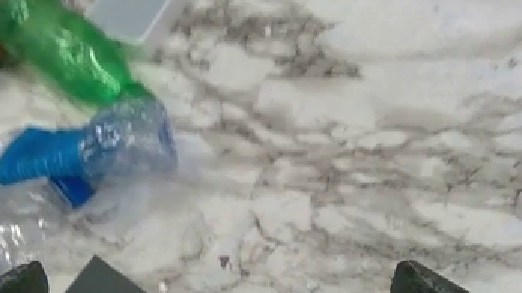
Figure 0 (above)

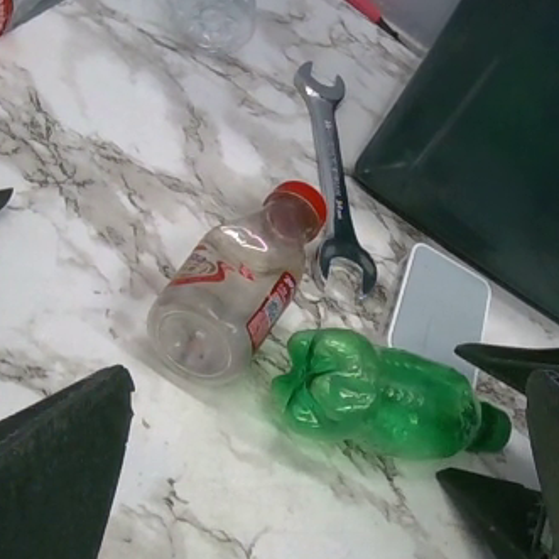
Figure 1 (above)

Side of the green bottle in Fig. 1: right.
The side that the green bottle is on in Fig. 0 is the left.
